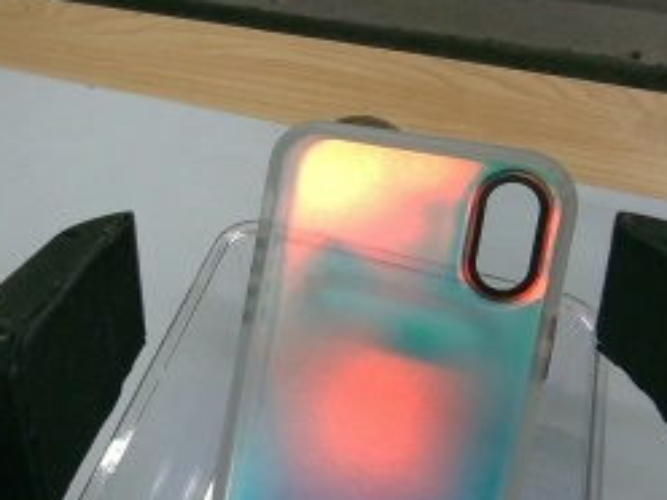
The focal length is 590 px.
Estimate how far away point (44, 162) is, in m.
0.28
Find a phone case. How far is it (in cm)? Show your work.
Pixel: (394, 356)
Opposite edges: (246, 318), (543, 368)
Apparent span = sqrt((543 - 246)^2 + (368 - 318)^2) = 301 px
Real span ≈ 7.3 cm
Distance = focal length * real span / apparent span = 590 * 7.3 / 301 = 14.3 cm
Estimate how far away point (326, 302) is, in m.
0.15
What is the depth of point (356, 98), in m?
0.33
